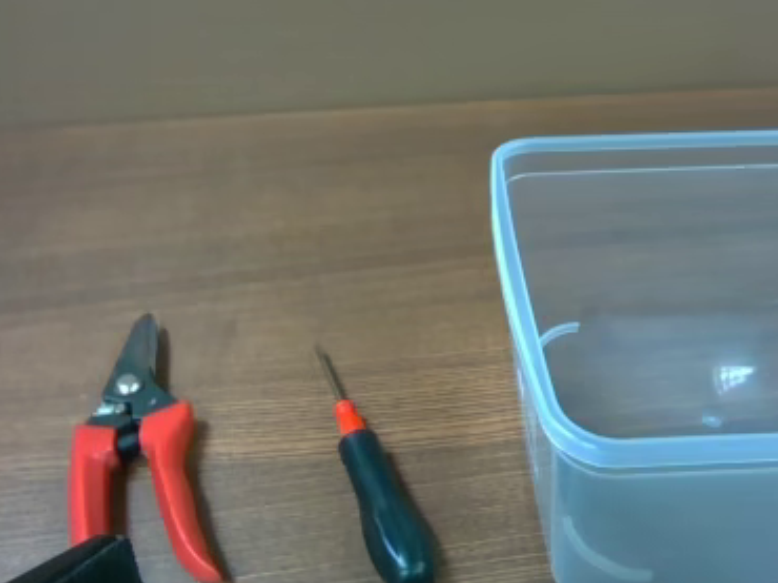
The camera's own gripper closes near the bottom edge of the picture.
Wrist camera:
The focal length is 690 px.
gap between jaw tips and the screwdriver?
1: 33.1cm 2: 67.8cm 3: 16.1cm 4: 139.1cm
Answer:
3
